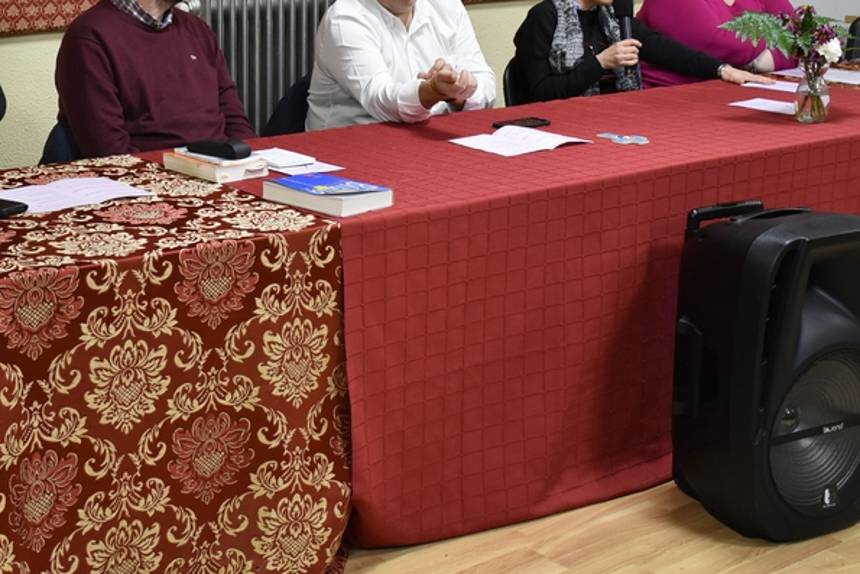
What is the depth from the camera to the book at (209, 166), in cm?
322.8
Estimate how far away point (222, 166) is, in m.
3.209
